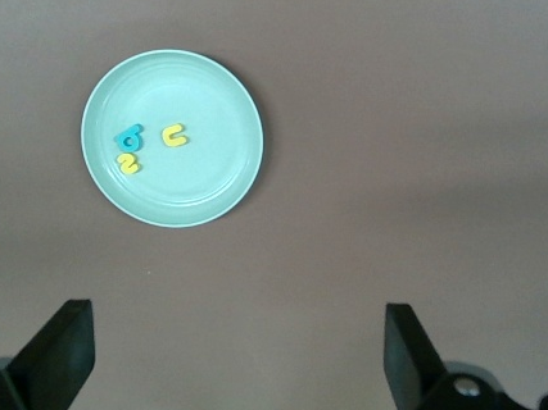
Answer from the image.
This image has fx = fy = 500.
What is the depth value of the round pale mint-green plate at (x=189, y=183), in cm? About 57.1 cm
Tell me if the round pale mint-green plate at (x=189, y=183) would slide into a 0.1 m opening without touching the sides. No
